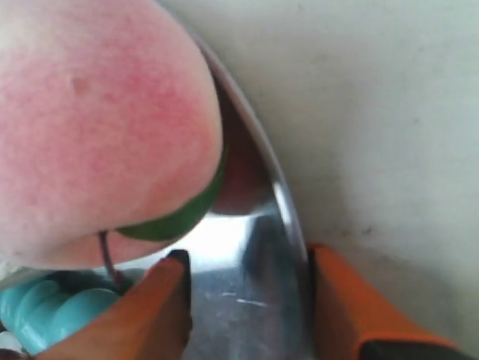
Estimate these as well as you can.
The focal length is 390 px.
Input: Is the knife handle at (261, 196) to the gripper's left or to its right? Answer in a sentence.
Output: I don't see a knife handle.
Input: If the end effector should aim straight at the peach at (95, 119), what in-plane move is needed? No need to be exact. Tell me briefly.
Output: 3 cm left and 5 cm up.
